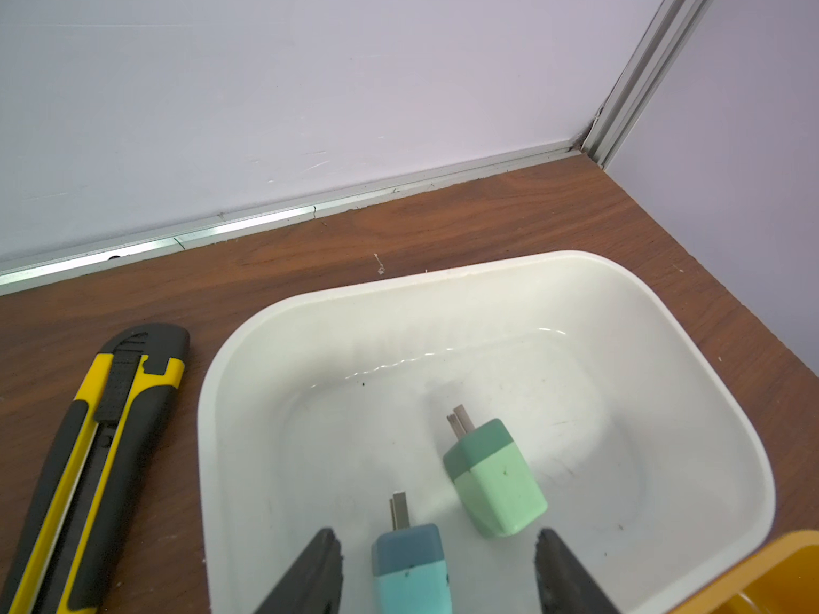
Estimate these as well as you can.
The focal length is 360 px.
Shift the hand to face the yellow tray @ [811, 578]: how much over and up or down? In meters, please. Round it.

right by 0.19 metres, down by 0.09 metres

The yellow-black utility knife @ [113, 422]: still ahead of the fingertips after they advance 0.17 metres in the direction they face?

nope

How far must the end effector move forward until its tips are level with the yellow tray? In meters, please. Round it.

0.04 metres

Tell me which way, left or right, the TCP should go for the yellow-black utility knife.

left

